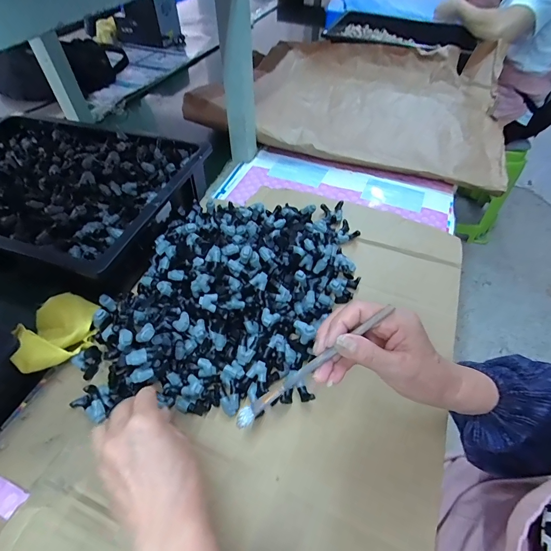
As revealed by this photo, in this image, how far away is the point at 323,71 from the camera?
3.036ft

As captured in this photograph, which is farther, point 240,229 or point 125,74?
point 125,74

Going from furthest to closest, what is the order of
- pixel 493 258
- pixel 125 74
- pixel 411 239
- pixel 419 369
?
1. pixel 493 258
2. pixel 125 74
3. pixel 411 239
4. pixel 419 369

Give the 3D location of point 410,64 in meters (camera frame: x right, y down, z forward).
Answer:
(0.359, -0.562, 0.879)

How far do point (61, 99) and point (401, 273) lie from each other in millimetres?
811

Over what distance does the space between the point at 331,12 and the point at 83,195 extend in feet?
3.553

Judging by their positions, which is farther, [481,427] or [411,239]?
[411,239]

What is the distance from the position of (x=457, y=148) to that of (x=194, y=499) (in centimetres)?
78.3

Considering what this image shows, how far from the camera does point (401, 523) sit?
0.347 meters

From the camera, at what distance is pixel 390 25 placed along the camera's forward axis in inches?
41.52

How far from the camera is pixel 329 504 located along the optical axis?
13.87 inches

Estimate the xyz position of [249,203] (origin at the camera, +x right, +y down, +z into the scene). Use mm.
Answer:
(-47, -129, 595)

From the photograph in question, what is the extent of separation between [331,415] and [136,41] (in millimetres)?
1286

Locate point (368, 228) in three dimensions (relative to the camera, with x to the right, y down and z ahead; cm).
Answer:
(15.1, -7.7, 53.6)

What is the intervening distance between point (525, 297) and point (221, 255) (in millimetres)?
1503

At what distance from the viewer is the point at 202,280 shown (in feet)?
1.387

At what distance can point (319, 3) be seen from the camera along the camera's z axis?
170.6cm

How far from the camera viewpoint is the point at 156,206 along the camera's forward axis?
1.523 feet

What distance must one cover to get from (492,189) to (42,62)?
934mm

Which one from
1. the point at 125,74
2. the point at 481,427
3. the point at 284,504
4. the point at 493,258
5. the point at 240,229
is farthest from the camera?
the point at 493,258

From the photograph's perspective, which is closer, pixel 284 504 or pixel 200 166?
pixel 284 504

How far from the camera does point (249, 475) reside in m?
0.348

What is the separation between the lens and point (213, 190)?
0.633m
